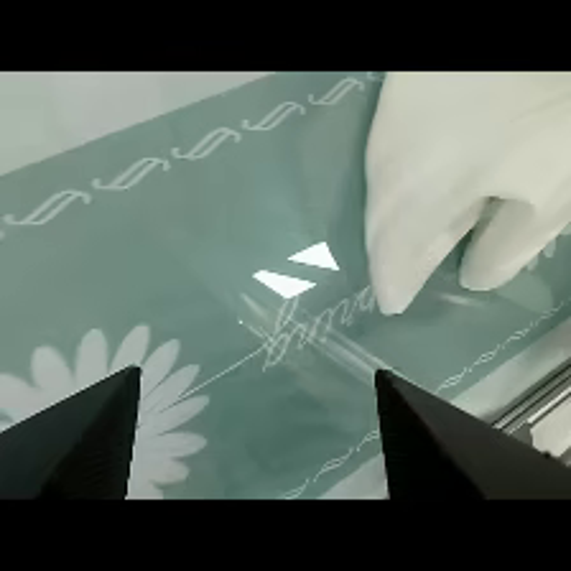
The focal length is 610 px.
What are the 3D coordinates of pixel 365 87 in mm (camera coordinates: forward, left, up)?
(294, -48, 100)

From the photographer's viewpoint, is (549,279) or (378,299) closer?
(378,299)

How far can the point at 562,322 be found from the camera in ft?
1.58

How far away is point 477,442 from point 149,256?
19.5 centimetres

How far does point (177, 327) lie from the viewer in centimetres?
28.1

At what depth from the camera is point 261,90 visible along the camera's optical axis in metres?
0.26

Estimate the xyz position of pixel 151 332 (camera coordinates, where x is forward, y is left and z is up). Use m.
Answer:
(0.274, 0.051, -0.017)

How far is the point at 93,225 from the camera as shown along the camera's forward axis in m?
0.24

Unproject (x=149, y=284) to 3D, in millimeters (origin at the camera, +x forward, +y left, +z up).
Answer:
(265, 51, 5)

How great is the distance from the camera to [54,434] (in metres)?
0.09

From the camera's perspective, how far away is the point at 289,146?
0.922ft

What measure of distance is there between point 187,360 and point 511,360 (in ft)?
0.92

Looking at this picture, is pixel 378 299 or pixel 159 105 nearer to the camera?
pixel 159 105

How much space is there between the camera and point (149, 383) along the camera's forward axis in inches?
11.12

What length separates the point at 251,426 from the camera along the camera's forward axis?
33.1cm

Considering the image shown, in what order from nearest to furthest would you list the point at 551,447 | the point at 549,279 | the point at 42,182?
the point at 42,182 → the point at 549,279 → the point at 551,447

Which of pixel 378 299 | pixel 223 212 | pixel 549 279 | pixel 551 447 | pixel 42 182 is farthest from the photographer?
pixel 551 447

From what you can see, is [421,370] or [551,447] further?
[551,447]

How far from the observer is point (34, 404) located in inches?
10.04

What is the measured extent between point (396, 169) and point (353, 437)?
0.563ft

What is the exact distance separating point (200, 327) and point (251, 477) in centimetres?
10.7

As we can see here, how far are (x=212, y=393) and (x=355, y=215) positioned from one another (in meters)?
0.12

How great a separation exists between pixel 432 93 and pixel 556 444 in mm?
399
